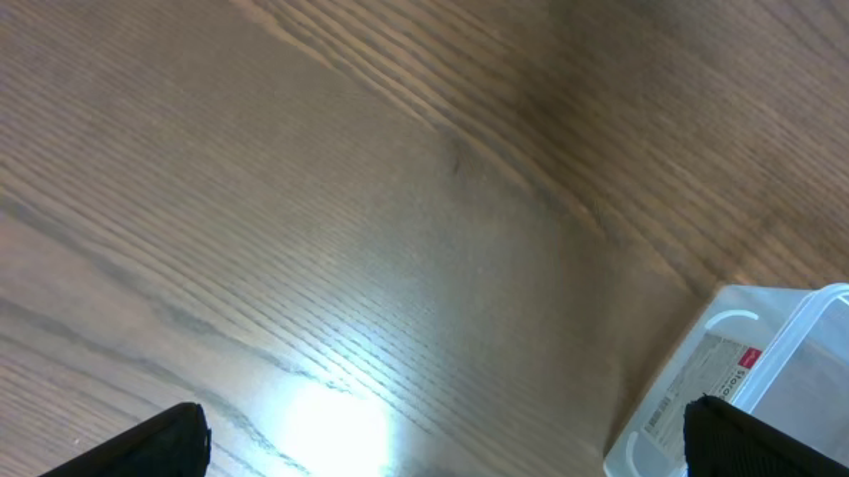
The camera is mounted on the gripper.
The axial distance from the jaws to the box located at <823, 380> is 195 mm.
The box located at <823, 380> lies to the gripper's right.
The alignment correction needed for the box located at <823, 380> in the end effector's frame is 270 mm to the right and 159 mm down.
